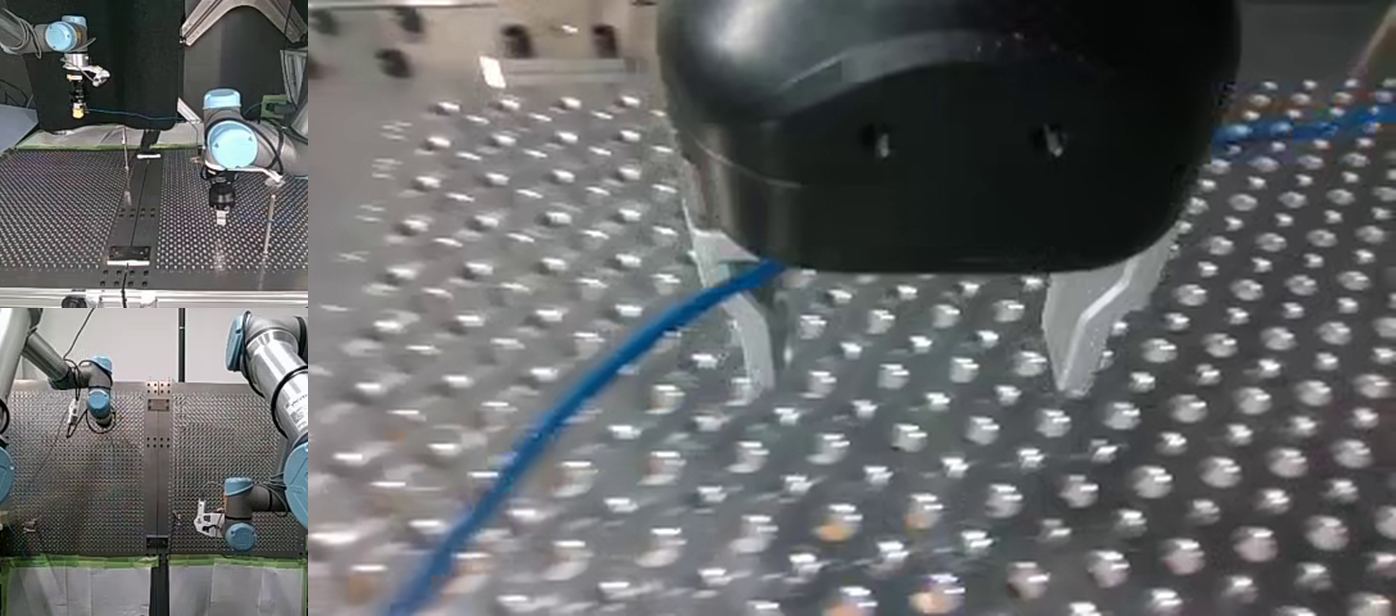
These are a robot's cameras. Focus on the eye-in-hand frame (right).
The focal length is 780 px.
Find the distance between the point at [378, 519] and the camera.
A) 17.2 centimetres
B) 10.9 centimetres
A) 17.2 centimetres
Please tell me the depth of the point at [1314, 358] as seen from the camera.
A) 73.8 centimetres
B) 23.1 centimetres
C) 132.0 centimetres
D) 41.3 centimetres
B) 23.1 centimetres
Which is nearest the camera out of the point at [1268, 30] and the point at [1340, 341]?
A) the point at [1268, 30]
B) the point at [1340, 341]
B) the point at [1340, 341]
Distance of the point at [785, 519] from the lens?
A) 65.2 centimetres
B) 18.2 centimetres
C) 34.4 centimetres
B) 18.2 centimetres
